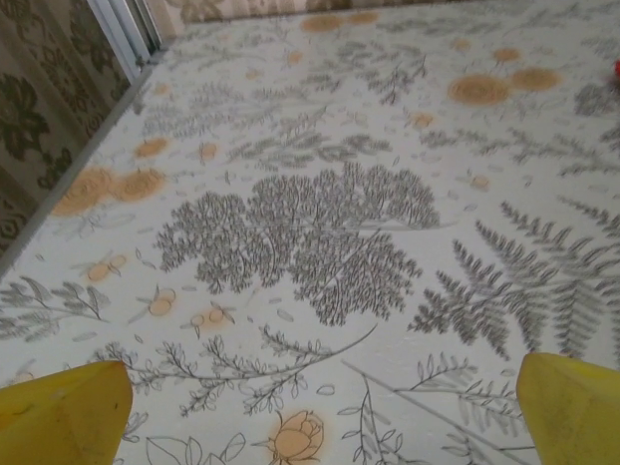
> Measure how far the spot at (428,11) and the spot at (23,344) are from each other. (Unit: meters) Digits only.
0.403
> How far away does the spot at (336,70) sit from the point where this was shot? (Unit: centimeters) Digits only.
31.6
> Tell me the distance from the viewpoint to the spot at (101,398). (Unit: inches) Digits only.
3.3
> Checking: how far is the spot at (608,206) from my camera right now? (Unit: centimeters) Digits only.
19.4
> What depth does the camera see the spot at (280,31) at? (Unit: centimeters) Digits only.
37.8
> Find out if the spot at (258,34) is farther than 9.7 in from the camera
Yes
